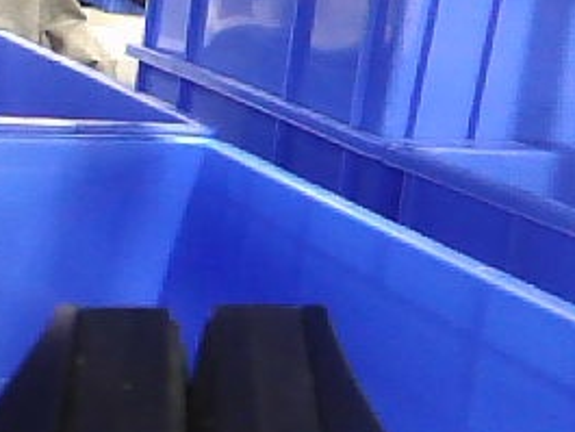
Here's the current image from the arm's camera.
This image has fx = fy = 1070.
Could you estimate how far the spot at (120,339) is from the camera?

Depth: 11.0 cm.

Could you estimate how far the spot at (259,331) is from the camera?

Depth: 11.5 cm.

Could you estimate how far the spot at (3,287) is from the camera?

Depth: 68.3 cm.

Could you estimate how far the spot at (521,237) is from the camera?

Depth: 73.7 cm.

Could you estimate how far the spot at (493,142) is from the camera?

Depth: 90.7 cm.

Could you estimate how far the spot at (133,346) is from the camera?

Depth: 10.9 cm.

